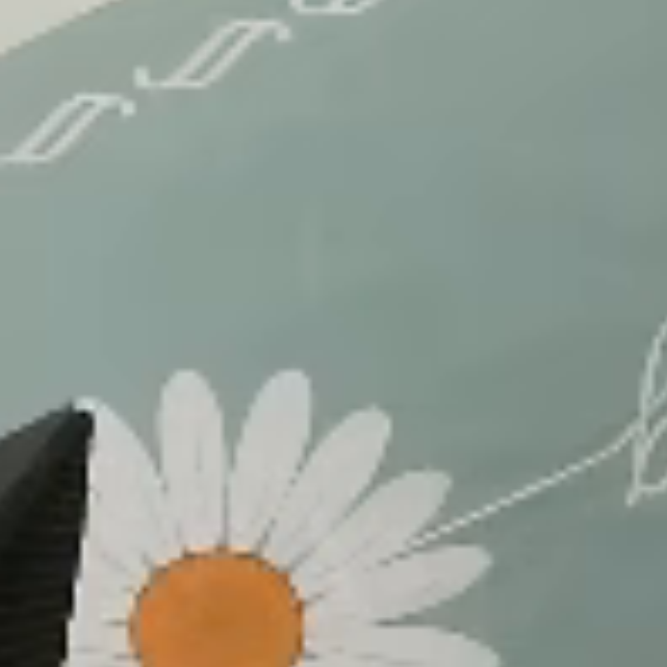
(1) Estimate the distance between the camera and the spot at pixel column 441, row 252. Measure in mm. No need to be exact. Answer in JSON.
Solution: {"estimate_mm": 339}
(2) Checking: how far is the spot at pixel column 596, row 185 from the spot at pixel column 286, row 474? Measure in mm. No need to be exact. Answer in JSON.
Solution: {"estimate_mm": 91}
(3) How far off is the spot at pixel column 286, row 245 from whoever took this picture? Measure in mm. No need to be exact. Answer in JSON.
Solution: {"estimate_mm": 338}
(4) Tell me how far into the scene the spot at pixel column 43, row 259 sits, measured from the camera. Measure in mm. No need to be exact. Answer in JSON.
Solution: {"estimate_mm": 337}
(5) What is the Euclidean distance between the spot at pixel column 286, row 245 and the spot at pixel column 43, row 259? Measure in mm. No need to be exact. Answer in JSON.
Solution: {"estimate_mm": 50}
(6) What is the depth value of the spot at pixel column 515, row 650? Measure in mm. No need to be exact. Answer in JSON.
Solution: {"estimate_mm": 368}
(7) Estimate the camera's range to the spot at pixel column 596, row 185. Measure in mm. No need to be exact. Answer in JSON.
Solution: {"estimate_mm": 336}
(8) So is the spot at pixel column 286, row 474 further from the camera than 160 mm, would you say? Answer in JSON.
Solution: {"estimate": true}
